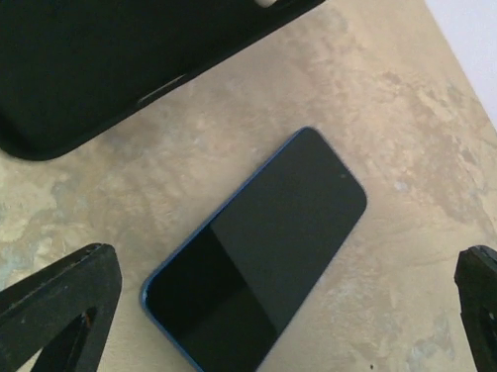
**Question:** Up or down in my own frame, to aim at the black phone case at (98, 11)?
**Answer:** Up, in the image.

**Question:** How much farther forward along the gripper's axis is the black phone case at (98, 11) than the fingertips?
**Answer:** 2.4 inches.

**Question:** Is the black phone case at (98, 11) left or right of the robot hand?
**Answer:** I'm going with left.

